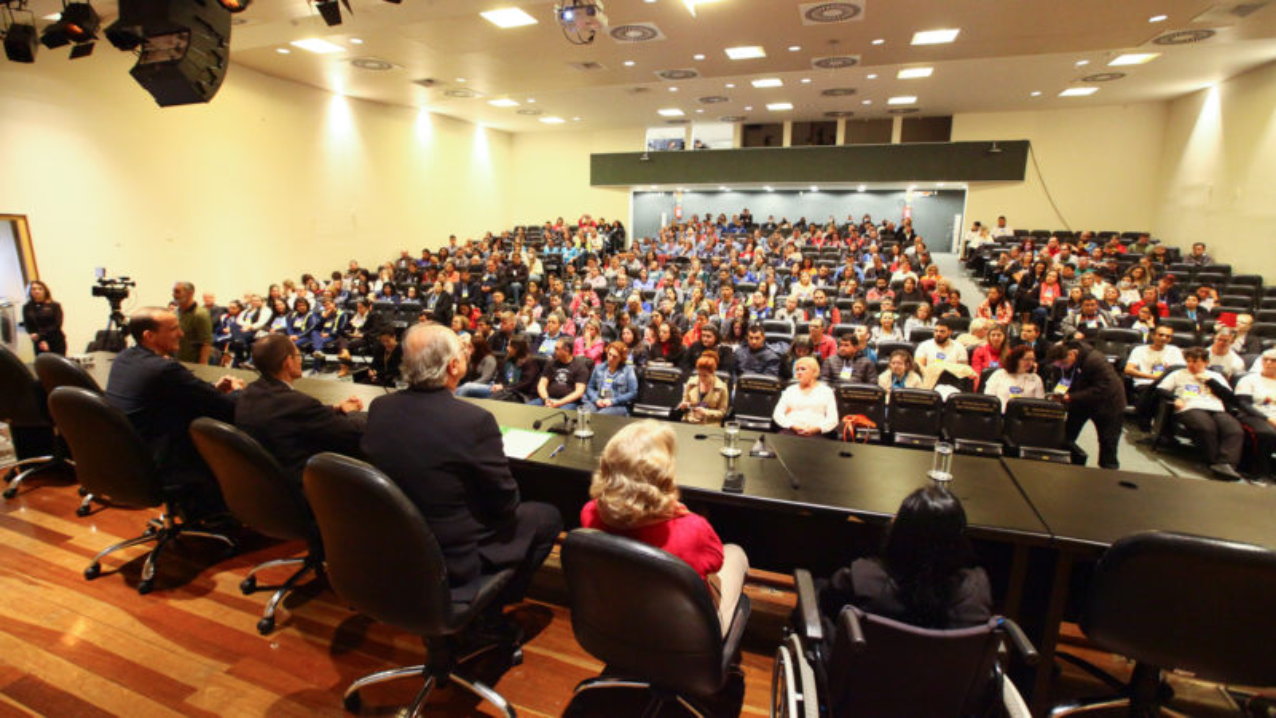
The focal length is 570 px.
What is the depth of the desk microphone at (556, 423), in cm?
283.2
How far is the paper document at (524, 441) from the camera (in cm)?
261.5
